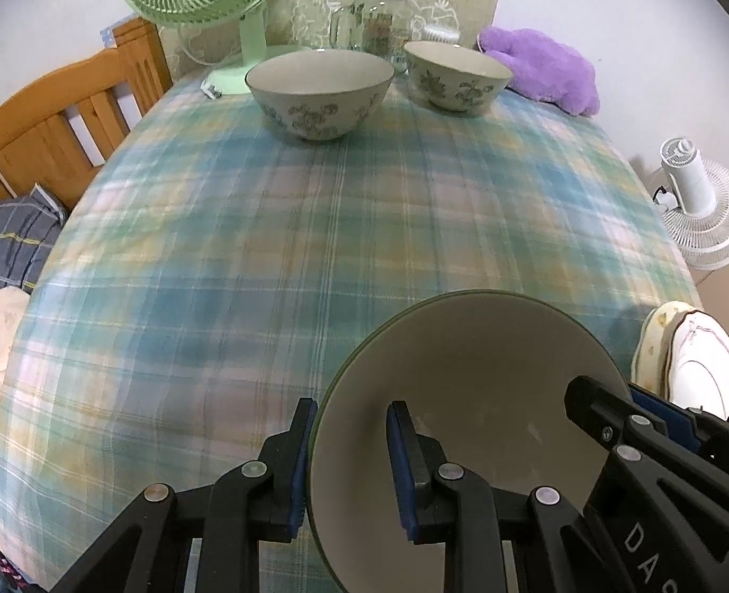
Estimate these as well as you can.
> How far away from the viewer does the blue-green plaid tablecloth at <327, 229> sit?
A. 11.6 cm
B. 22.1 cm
B
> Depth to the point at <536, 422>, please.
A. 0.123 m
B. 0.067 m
A
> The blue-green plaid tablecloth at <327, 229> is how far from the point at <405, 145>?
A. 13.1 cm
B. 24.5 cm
A
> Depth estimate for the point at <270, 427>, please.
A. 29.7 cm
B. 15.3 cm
B
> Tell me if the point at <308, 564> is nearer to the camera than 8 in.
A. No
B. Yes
B
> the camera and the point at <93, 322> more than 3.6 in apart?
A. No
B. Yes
B
